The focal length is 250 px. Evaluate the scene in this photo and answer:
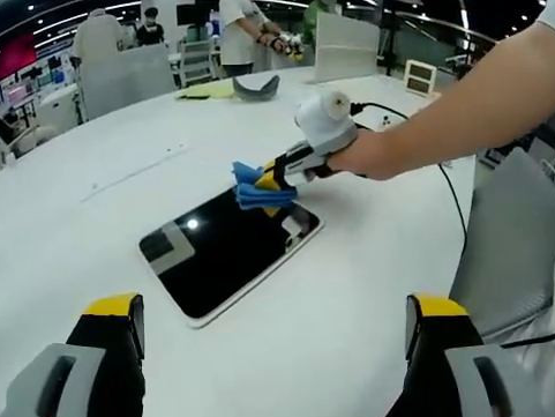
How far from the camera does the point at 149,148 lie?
0.536 metres

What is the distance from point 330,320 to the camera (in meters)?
0.249

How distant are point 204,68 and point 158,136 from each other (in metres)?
2.650

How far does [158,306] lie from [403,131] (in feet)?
1.168

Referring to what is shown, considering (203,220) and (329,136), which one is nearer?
(329,136)

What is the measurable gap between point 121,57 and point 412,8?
6154 millimetres

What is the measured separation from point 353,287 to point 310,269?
59 millimetres

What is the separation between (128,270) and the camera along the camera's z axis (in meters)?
0.280

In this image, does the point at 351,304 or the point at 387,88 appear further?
the point at 387,88

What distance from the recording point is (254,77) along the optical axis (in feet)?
3.658

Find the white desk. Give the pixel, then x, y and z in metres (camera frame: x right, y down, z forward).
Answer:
(59, 208), at (-0.451, 0.011, 0.357)

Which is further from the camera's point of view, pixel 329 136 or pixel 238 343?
pixel 329 136

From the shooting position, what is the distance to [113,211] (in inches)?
14.33

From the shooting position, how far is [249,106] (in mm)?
755

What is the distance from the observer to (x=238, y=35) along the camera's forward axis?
1.447m

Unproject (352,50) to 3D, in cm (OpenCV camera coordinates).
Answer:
(43.1, -87.3, 111.6)

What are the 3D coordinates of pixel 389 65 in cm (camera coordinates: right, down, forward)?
(105.4, -129.5, 180.6)

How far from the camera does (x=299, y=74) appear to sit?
123.0 centimetres
